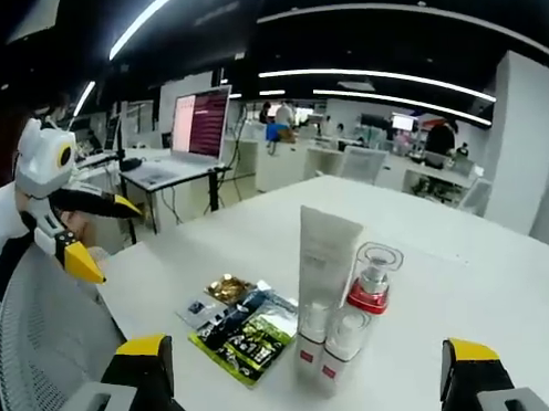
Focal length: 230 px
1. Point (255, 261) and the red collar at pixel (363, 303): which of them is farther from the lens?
point (255, 261)
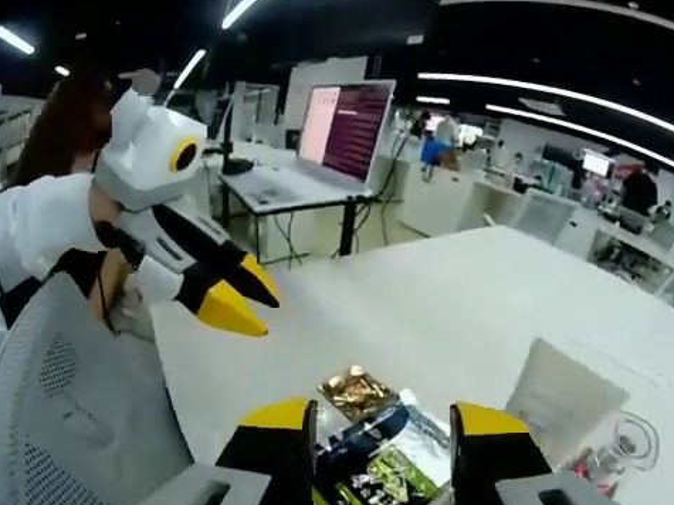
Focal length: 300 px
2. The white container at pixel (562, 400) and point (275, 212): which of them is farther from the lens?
point (275, 212)
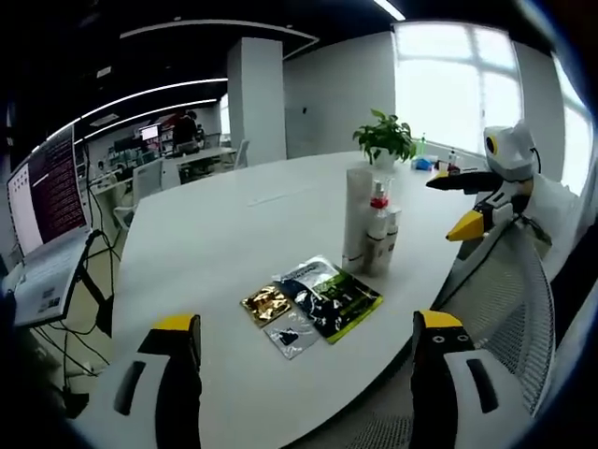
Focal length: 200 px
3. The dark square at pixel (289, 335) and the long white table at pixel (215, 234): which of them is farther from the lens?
the long white table
